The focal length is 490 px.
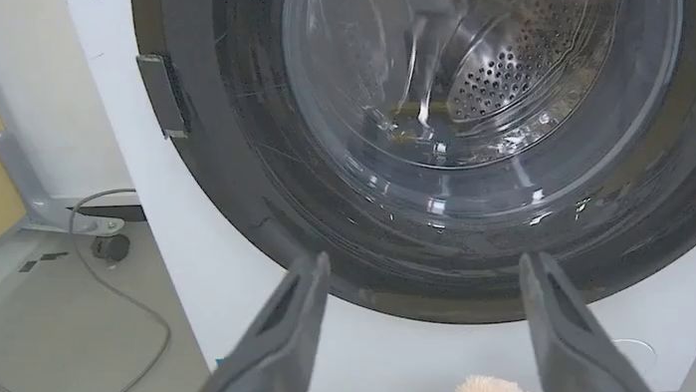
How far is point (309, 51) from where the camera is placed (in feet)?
1.37

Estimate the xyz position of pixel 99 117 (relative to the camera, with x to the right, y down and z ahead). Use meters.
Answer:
(-0.479, -0.149, 1.045)

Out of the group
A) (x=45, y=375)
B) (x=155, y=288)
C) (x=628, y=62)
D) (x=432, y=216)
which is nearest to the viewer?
(x=628, y=62)

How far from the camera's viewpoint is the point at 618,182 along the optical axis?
0.39 metres

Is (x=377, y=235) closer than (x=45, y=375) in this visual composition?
Yes

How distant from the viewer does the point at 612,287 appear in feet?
1.37

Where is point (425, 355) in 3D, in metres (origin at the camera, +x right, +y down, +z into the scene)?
(0.089, 0.190, 0.561)

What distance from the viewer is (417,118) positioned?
0.46 m

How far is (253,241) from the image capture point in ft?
1.48

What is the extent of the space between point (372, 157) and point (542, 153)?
0.539 ft

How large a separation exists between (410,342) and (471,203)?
18.9 centimetres

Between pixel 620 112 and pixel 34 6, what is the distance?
972mm

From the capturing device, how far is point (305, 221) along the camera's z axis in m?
0.44

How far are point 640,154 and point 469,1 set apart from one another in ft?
0.63

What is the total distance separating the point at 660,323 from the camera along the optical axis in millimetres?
504

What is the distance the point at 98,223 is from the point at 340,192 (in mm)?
804

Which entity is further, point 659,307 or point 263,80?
point 659,307

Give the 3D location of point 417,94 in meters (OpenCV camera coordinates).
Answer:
(0.063, -0.092, 0.449)

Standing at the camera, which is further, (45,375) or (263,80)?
(45,375)

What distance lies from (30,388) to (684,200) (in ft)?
3.01

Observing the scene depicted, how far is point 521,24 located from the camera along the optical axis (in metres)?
0.41

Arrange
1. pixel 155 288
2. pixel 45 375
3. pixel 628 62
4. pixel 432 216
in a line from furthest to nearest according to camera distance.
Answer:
pixel 155 288 → pixel 45 375 → pixel 432 216 → pixel 628 62

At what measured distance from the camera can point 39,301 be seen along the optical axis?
3.212ft
